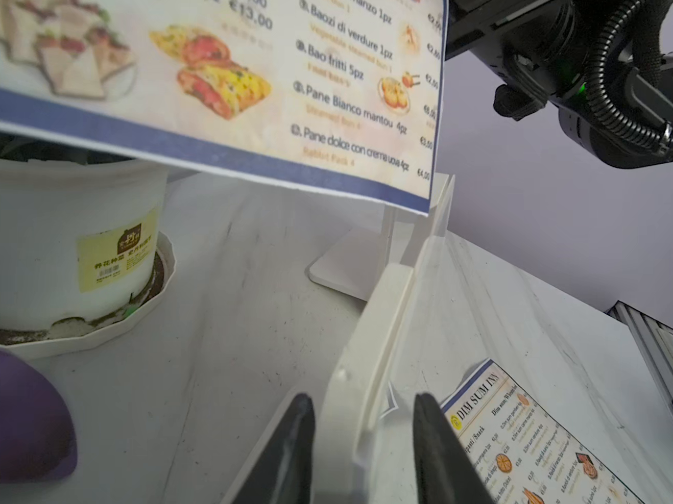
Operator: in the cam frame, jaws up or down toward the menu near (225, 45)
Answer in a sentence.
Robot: Nudge it up.
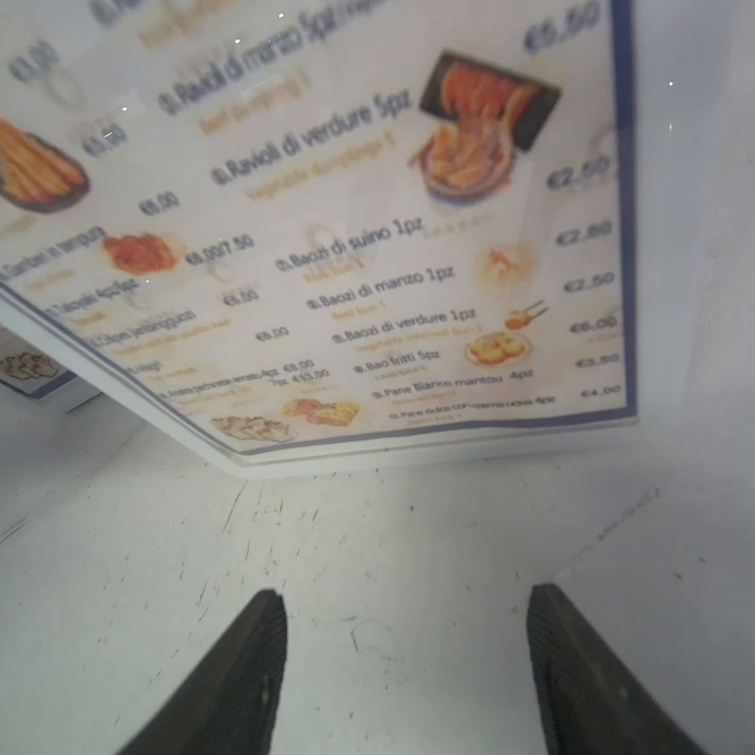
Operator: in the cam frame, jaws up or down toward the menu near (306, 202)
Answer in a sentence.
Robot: Nudge it up.
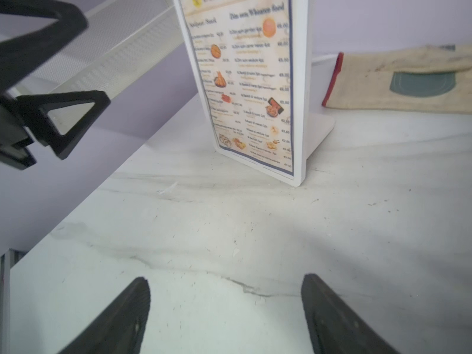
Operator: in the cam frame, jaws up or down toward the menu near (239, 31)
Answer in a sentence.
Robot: Nudge it up.
